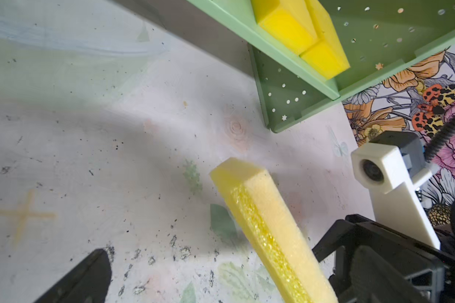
the yellow sponge near [282, 16] up/down from approach axis (gripper frame)	up: 6.7 cm
lateral correction for the yellow sponge near [282, 16]	right: 4.6 cm
fingertip approach distance the yellow sponge near [282, 16]	17.0 cm
